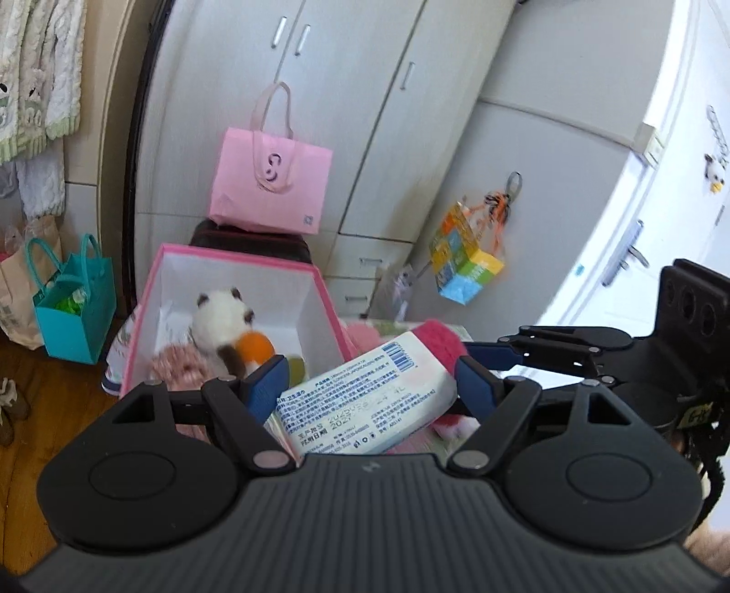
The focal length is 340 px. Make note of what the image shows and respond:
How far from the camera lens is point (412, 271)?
136.6 centimetres

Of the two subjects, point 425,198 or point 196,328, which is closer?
point 196,328

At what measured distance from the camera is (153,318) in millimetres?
327

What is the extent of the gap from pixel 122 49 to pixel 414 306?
1.414 m

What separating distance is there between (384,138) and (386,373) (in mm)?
1037

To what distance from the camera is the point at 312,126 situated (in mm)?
930

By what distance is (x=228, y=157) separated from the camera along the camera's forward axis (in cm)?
80.4

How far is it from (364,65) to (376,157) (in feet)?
1.033

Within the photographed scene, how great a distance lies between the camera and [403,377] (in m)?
0.139

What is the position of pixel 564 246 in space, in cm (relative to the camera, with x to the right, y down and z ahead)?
(50.4, -9.0, 76.8)

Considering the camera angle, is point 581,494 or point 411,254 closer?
point 581,494

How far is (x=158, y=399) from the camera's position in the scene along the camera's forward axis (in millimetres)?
77

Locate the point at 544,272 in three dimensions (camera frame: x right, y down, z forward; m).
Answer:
(0.468, -0.024, 0.821)

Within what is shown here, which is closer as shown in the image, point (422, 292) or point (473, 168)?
point (473, 168)

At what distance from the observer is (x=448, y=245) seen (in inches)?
41.08

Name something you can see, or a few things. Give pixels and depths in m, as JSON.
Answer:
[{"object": "teal bag", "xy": [75, 314], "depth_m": 0.636}, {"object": "pink box", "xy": [319, 292], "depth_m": 0.411}, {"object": "white tissue pack", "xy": [365, 402], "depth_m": 0.129}, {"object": "pink scrunchie", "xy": [178, 370], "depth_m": 0.275}, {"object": "white plush cat", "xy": [219, 319], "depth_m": 0.349}, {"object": "pink tote bag", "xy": [271, 192], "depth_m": 0.873}]

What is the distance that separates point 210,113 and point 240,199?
10.66 inches

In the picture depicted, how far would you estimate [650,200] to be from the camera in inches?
26.53
